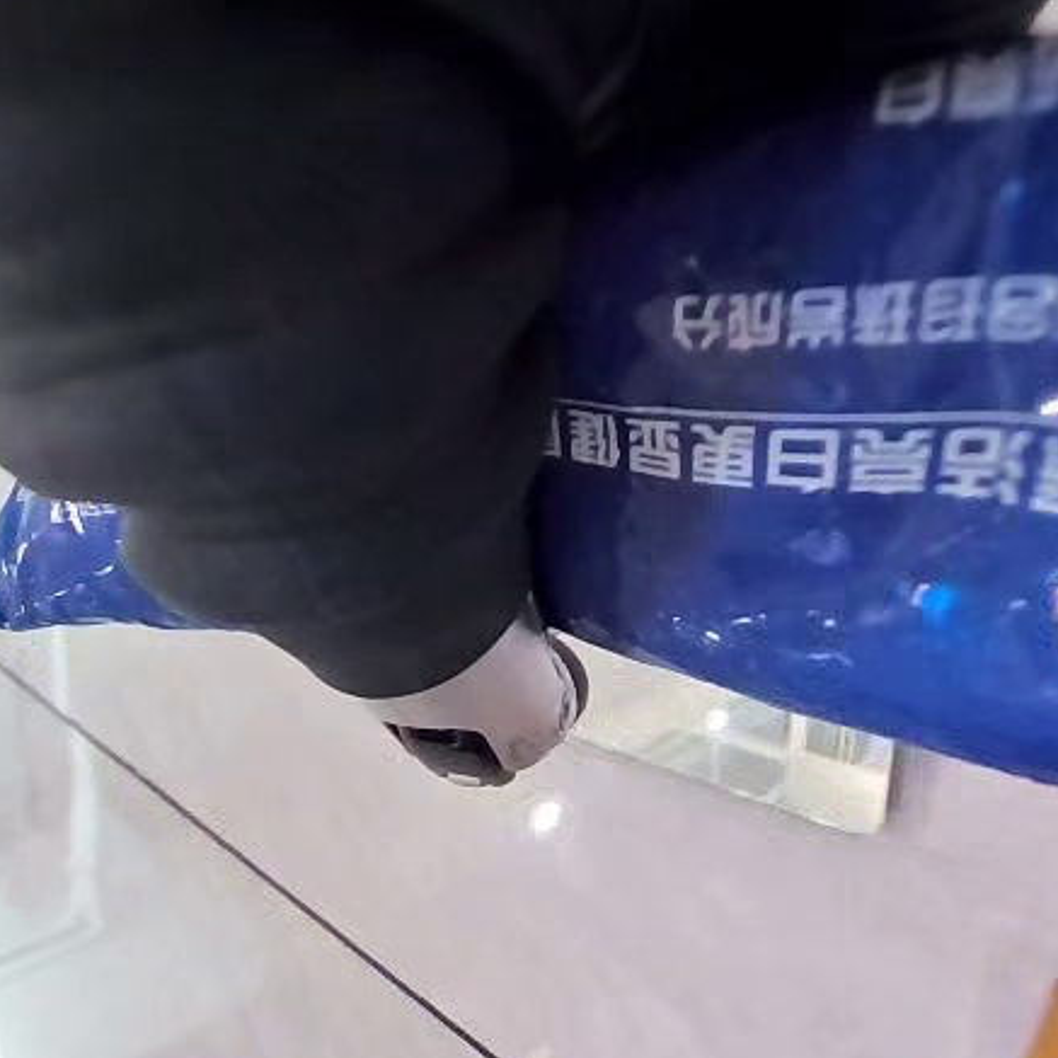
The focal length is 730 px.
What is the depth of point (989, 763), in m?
0.064
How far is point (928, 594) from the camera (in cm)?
6.1
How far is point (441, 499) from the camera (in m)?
0.065
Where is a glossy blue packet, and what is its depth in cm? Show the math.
Pixel: (930, 461)
Edge pixels: (923, 66), (923, 744)
Size in pixels = 744 - 66 = 678 px
True size ≈ 5.3 cm
Distance from the camera = focal length * true size / size in pixels = 730 * 5.3 / 678 = 5.7 cm
